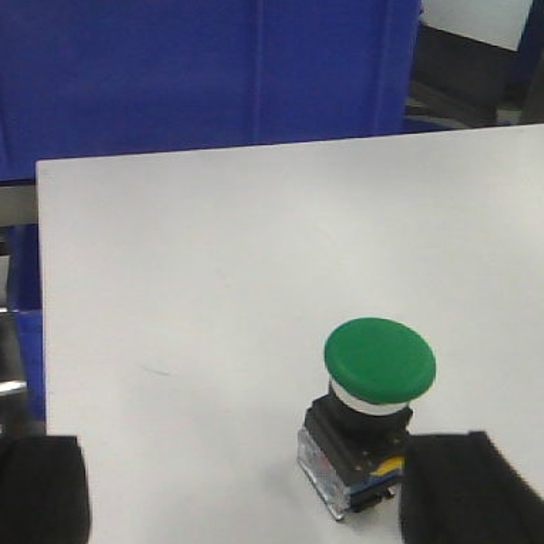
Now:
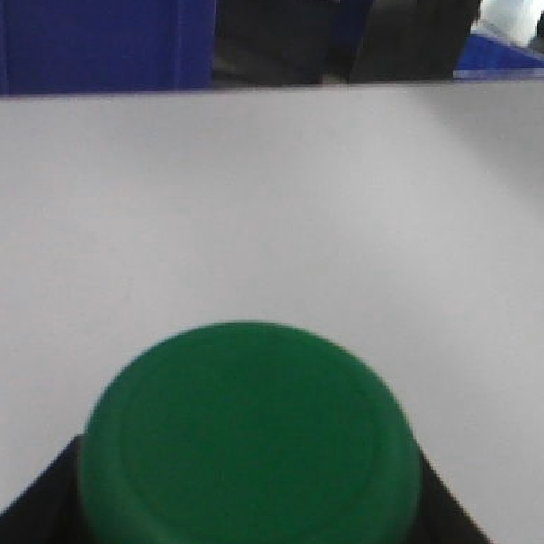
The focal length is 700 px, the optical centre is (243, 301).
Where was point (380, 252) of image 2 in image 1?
[516, 249]
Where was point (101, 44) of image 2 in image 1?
[322, 104]
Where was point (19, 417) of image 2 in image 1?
[283, 329]
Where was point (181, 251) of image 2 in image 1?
[375, 245]
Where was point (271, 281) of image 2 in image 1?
[434, 265]
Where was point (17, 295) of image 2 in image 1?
[278, 267]
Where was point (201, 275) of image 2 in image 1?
[387, 260]
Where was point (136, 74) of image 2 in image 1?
[345, 123]
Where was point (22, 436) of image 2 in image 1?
[285, 338]
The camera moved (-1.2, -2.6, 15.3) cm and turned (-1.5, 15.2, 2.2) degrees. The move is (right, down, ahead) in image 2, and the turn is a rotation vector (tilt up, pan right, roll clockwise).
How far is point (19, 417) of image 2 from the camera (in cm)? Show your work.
Same point in image 1: (283, 329)
Lens distortion: small
Corrected for the turn = (283, 329) rotated by (1.5, -15.2, -2.2) degrees = (96, 313)
Disparity in y = 313 − 417 = -104 px
Pixels from centre = 313 − 301 = 12 px
Depth = (focal length × move down − pixels from centre × move ahead) ÷ disparity = (700 × (-2.6) − 12 × 15.3) ÷ (-104) = (-1820 − 183.6) ÷ (-104) = -2003.6 ÷ (-104) = 19.3 cm
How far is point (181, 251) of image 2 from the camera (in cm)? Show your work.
Same point in image 1: (375, 245)
Lens distortion: small
Corrected for the turn = (375, 245) rotated by (1.5, -15.2, -2.2) degrees = (185, 226)
Disparity in y = 226 − 251 = -25 px
Pixels from centre = 226 − 301 = -75 px
Depth = (focal length × move down − pixels from centre × move ahead) ÷ disparity = (700 × (-2.6) − (-75) × 15.3) ÷ (-25) = (-1820 − (-1147.5)) ÷ (-25) = -672.5 ÷ (-25) = 26.9 cm
